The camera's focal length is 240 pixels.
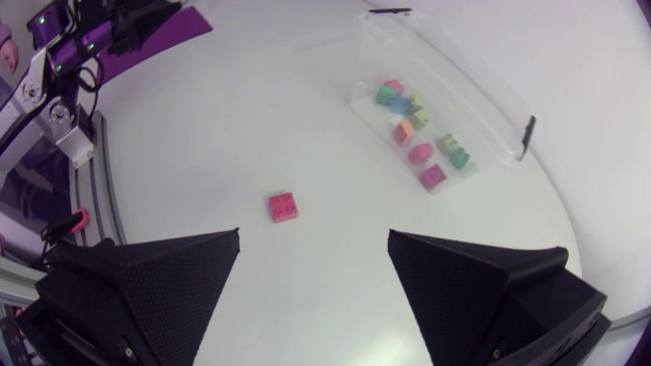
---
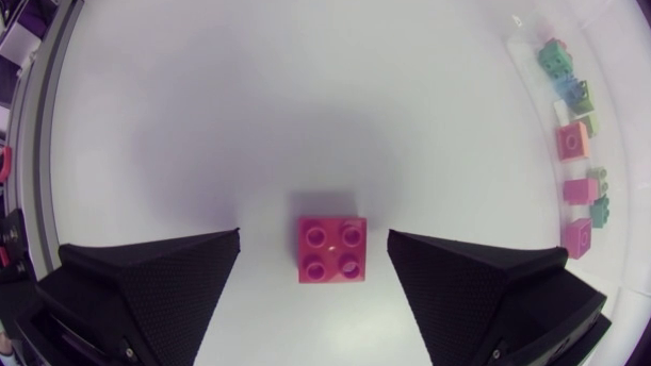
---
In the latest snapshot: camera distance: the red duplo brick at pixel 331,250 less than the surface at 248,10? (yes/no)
yes
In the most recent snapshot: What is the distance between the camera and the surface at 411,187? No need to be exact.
roughly 13 cm
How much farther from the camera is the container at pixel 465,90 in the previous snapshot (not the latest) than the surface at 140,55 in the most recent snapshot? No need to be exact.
24 cm
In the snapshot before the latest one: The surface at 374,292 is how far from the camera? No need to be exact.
roughly 30 cm
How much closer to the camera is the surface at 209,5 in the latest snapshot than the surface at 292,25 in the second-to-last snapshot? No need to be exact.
41 cm
